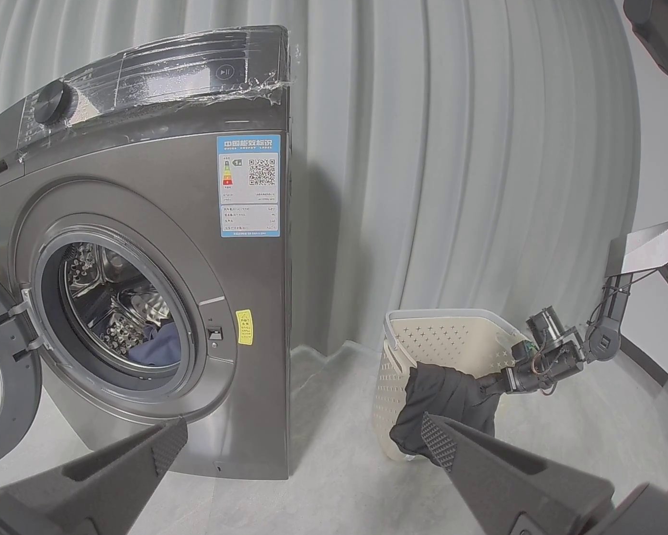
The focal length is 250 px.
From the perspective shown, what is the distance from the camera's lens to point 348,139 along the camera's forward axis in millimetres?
711

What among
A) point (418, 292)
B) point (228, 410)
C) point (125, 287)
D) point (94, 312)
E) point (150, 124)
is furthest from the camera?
point (418, 292)

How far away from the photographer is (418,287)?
983 mm

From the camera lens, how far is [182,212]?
0.808 ft

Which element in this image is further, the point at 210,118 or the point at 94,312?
the point at 94,312

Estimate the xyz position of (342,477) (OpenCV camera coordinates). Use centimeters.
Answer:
(3.9, 53.1, 50.6)

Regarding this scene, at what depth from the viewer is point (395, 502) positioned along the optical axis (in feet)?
1.463

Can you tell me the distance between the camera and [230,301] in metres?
0.291

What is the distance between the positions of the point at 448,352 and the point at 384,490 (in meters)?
0.439

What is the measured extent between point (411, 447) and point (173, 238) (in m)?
0.548

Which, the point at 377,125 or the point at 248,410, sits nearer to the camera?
the point at 248,410

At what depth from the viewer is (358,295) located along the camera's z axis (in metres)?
0.998

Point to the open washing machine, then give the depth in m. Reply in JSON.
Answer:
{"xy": [263, 378], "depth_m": 0.339}

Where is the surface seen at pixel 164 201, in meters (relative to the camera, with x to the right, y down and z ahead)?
(-0.188, -0.079, 0.238)

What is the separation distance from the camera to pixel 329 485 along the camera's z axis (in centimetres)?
48.0

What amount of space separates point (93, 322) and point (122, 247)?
1.369ft

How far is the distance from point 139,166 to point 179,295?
0.168 metres

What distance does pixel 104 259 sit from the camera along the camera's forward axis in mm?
524
